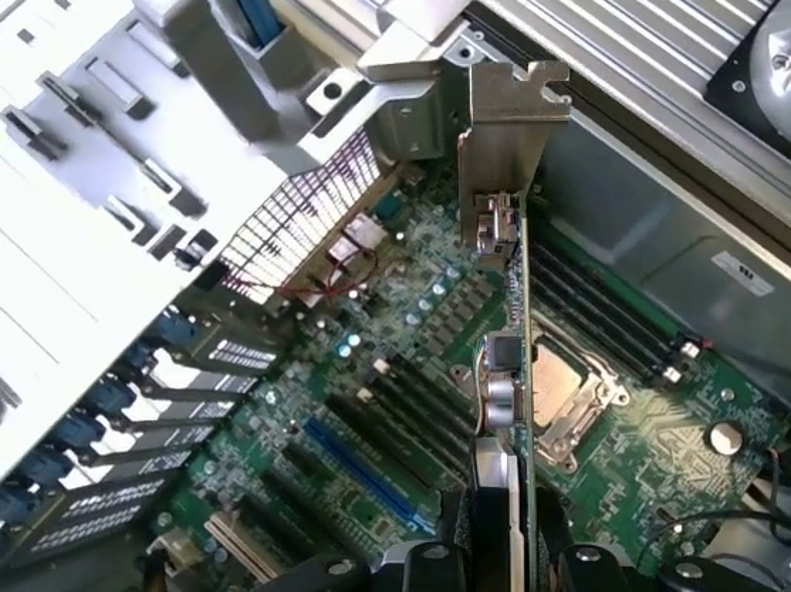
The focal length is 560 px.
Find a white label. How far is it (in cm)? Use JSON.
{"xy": [724, 261], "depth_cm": 26.6}
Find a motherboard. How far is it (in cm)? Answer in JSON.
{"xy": [335, 457], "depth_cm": 35.5}
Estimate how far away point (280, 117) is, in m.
0.427
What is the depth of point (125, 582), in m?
0.311
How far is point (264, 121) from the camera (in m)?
0.419
